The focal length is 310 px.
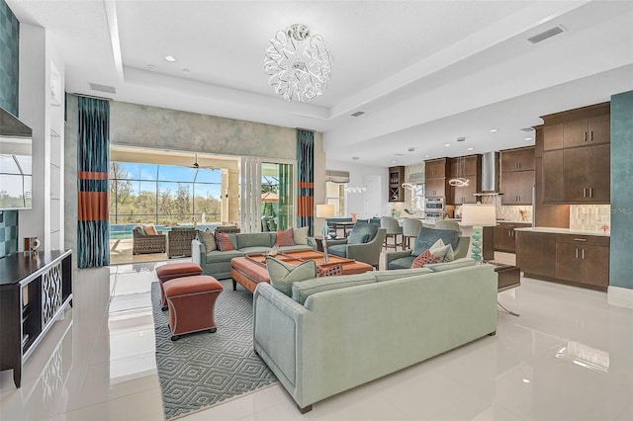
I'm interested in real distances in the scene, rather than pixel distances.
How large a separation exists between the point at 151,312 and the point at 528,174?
917 cm

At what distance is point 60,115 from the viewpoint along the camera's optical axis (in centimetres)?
479

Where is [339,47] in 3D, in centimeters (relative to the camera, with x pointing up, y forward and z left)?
(234, 449, -33)

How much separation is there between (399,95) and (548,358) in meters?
4.54

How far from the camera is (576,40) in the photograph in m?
3.72

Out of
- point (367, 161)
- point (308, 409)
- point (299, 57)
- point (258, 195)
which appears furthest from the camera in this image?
point (367, 161)

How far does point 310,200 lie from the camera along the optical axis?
8562 mm

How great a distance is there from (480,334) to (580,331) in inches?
48.6

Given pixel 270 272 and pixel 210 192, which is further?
pixel 210 192

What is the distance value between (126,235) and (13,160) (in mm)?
9106

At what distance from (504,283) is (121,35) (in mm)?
5850

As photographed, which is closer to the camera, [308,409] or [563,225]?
[308,409]

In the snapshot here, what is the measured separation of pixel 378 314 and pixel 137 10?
428 centimetres

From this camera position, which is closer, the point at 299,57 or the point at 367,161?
the point at 299,57

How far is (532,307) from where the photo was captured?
3.98m

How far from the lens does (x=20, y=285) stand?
2275 millimetres

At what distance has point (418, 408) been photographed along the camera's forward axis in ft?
6.51

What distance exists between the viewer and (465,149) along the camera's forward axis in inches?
347

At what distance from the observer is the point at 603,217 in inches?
205

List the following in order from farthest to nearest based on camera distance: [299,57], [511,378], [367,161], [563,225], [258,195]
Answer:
[367,161]
[258,195]
[563,225]
[299,57]
[511,378]

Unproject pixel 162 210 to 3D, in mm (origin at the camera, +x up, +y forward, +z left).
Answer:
(-18, 11609, 5724)

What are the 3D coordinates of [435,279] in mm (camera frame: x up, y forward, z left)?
(-566, 2568, -981)

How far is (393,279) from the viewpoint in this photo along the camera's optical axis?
2461 mm
